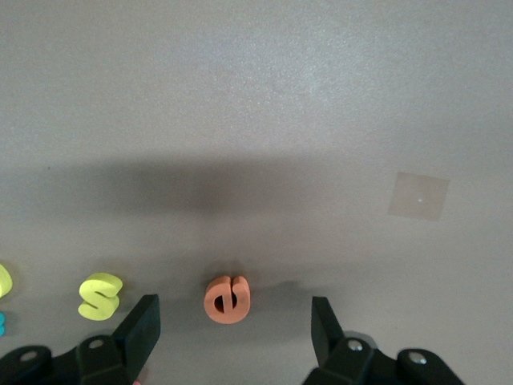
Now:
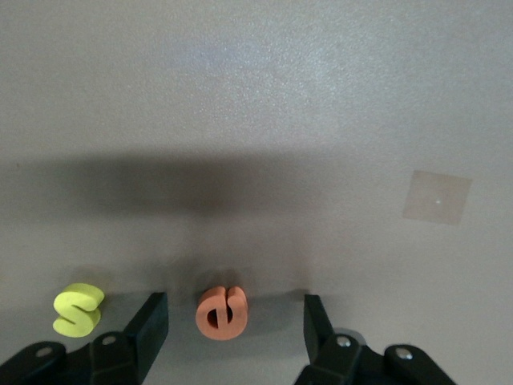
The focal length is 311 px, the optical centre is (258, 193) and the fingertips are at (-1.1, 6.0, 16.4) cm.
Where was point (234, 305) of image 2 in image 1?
[238, 293]
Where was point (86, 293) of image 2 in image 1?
[107, 282]
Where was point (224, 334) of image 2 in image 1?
[229, 318]
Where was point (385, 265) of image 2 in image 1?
[374, 257]
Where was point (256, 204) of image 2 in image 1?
[258, 202]
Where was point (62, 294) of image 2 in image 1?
[87, 282]
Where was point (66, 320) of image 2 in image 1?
[89, 305]
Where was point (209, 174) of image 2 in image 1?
[216, 176]
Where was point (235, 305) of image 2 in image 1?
[239, 293]
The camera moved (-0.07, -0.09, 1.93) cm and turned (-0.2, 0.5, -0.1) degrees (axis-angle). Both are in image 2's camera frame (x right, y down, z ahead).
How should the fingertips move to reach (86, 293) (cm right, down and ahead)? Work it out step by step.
Match in image 1: (107, 282)
Lens distortion: small
Corrected for the turn = (107, 282) rotated by (0.2, -0.5, 0.1) degrees = (104, 281)
Shift in x = 104 - 86 = 18 px
Pixels from centre = 104 - 258 = -154 px
Depth = (focal length · move right - pixels from centre · move ahead) / shift = (311 · (-0.07) - (-154) · 1.93) / 18 = (-21.77 - (-297.22)) / 18 = 275.45 / 18 = 15.3 cm
Right of the camera ≈ -8.6 cm
Down from the camera ≈ 5.0 cm
Offset = (right, down, depth) - fingertips = (-8.6, 5.0, 15.3) - (-1.1, 6.0, 16.4) = (-7.5, -1.0, -1.1) cm
Is that point where the fingertips would close? no
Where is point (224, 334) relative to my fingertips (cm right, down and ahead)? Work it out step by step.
Match in image 1: (229, 318)
Lens distortion: small
Corrected for the turn = (229, 318) rotated by (0.2, -0.5, 0.1) degrees = (226, 317)
Shift in y = 317 - 334 = -17 px
Pixels from centre = 317 - 193 = 124 px
Depth = (focal length · move down - pixels from centre · move ahead) / shift = (311 · (-0.09) - 124 · 1.93) / (-17) = (-27.99 - 239.32) / (-17) = -267.31 / (-17) = 15.7 cm
Right of the camera = (x - centre x) · depth / focal length = (224 - 258) · 15.7 / 311 = -1.7 cm
Down from the camera = (y - centre y) · depth / focal length = (334 - 193) · 15.7 / 311 = 7.1 cm
Offset = (right, down, depth) - fingertips = (-1.7, 7.1, 15.7) - (-1.1, 6.0, 16.4) = (-0.6, 1.1, -0.7) cm
Is that point where the fingertips would close? maybe
